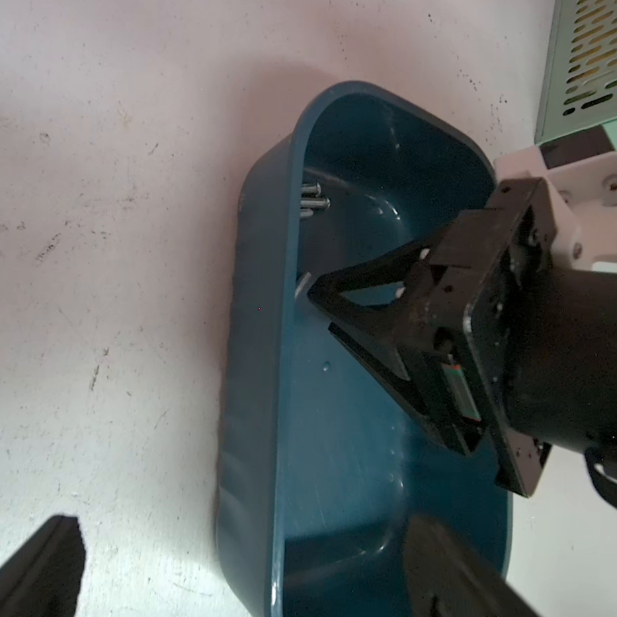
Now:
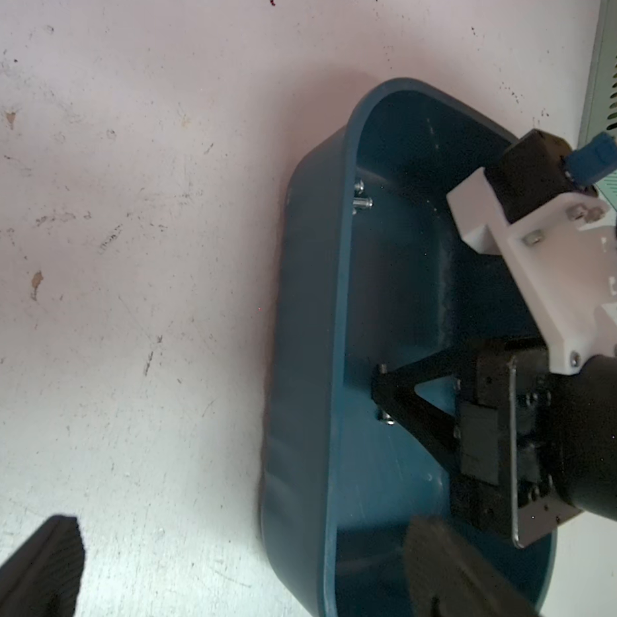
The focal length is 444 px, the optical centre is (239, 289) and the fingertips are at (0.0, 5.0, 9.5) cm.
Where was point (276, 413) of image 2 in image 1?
[228, 423]
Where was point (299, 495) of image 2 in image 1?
[248, 508]
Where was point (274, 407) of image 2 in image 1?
[227, 416]
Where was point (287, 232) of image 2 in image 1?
[240, 235]
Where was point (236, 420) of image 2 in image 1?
[191, 430]
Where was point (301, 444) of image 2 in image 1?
[250, 454]
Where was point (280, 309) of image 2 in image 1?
[233, 313]
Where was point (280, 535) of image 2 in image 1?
[231, 550]
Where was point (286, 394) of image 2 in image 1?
[236, 402]
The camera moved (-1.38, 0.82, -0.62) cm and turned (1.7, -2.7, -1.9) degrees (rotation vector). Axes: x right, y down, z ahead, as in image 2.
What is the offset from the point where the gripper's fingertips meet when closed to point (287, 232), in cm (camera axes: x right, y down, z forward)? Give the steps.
In image 1: (240, 235)
Lens distortion: small
Corrected for the turn = (240, 235) rotated by (-1.7, 2.7, 1.9) degrees = (262, 249)
Parallax in x = 262 - 287 = -25 px
Pixels from centre = 262 - 239 = 23 px
Depth = (focal length * move right - pixels from centre * move ahead) / parallax = (444 * (-1.38) - 23 * (-0.62)) / (-25) = (-612.72 - (-14.26)) / (-25) = -598.46 / (-25) = 23.9 cm
Right of the camera: about 2.6 cm
Down from the camera: about -2.9 cm
From the fingertips = (right, down, depth) - fingertips = (2.6, -2.9, 23.9) - (0.0, 5.0, 9.5) = (2.6, -7.9, 14.4) cm
If I closed now, would that point be between the fingertips? no
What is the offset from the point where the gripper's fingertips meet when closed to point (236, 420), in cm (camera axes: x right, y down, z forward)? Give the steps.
In image 1: (191, 430)
Lens distortion: small
Corrected for the turn = (191, 430) rotated by (-1.7, 2.7, 1.9) degrees = (207, 443)
Parallax in x = 207 - 236 = -29 px
Pixels from centre = 207 - 239 = -32 px
Depth = (focal length * move right - pixels from centre * move ahead) / parallax = (444 * (-1.38) - (-32) * (-0.62)) / (-29) = (-612.72 - 19.84) / (-29) = -632.56 / (-29) = 21.8 cm
Right of the camera: about -0.2 cm
Down from the camera: about 6.0 cm
From the fingertips = (right, down, depth) - fingertips = (-0.2, 6.0, 21.8) - (0.0, 5.0, 9.5) = (-0.2, 1.0, 12.3) cm
If I closed now, would that point be between the fingertips? no
